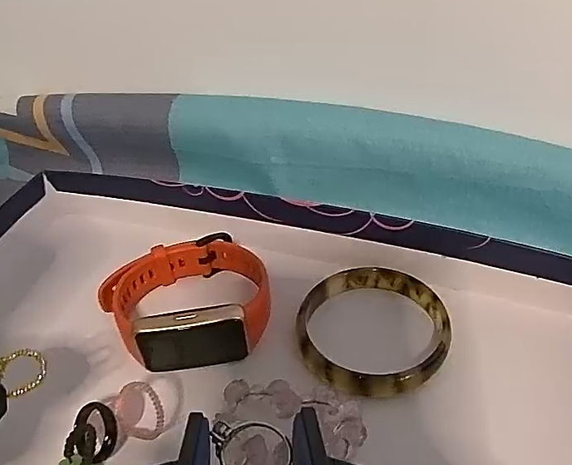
- Give me the depth of the surface at x=43, y=116.
(A) 308.7 centimeters
(B) 33.4 centimeters
(C) 147.1 centimeters
(D) 70.1 centimeters
- B
- Is the surface at x=220, y=388 further away from the camera than the surface at x=39, y=319?
(A) Yes
(B) No
- B
- Let me know the depth of the surface at x=554, y=17.
(A) 42.2 centimeters
(B) 20.8 centimeters
- B
- If I drew a straight line from the surface at x=498, y=123 to the surface at x=43, y=116, how long would it be?
(A) 29.9 centimeters
(B) 16.9 centimeters
- A
- Determine the distance from the surface at x=39, y=319 to the surface at x=464, y=42.
(A) 16.9 centimeters
(B) 24.8 centimeters
(C) 36.3 centimeters
- B
- Is distance camera to the surface at x=464, y=42 smaller than 40 centimeters?
(A) No
(B) Yes
- B
- How far do you reckon the surface at x=554, y=17 is from the surface at x=452, y=46?
(A) 5.6 centimeters
(B) 1.2 centimeters
(C) 2.6 centimeters
(D) 0.5 centimeters
- A
